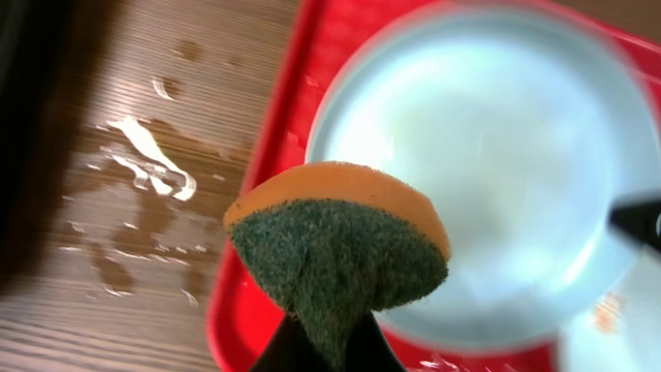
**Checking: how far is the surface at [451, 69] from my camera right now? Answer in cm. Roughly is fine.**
18cm

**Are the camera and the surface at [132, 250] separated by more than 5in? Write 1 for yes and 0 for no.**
1

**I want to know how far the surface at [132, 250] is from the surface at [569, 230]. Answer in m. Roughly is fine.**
0.26m

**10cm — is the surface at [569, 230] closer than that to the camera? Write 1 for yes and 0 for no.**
0

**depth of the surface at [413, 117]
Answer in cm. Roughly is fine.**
19cm

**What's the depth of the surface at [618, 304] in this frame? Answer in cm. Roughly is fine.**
24cm

